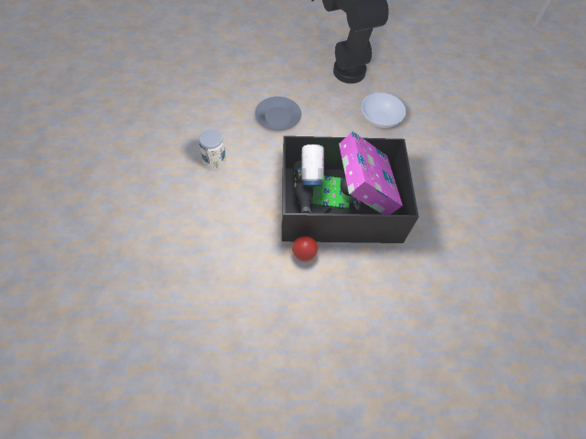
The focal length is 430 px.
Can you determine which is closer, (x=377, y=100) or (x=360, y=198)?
(x=360, y=198)

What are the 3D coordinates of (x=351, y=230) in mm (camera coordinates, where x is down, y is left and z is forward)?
(36, -181, 1324)

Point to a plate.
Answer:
(277,113)

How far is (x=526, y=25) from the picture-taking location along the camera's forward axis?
202.3cm

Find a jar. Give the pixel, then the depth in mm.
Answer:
[312, 165], 1308 mm

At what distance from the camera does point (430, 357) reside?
1.22 metres

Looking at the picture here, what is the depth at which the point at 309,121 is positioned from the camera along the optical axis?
5.422 feet

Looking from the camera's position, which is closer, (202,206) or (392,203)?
(392,203)

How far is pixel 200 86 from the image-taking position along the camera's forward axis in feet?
5.65

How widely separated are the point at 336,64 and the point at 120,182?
98.1 cm

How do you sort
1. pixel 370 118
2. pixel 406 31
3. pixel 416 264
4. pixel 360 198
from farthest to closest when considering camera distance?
1. pixel 406 31
2. pixel 370 118
3. pixel 416 264
4. pixel 360 198

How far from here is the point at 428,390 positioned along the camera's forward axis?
1.17 m

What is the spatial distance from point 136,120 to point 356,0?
35.76 inches

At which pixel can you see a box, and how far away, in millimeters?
(369, 175), 1236 millimeters

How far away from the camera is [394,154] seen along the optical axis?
1.46 metres

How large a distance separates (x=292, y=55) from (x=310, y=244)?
956 mm

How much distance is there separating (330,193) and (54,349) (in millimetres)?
953

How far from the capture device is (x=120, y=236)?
1.37 metres

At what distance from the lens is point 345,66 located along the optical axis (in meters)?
1.69

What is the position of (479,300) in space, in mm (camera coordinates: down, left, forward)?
(249, -573, 1311)

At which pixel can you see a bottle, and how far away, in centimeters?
(300, 189), 136.2 centimeters
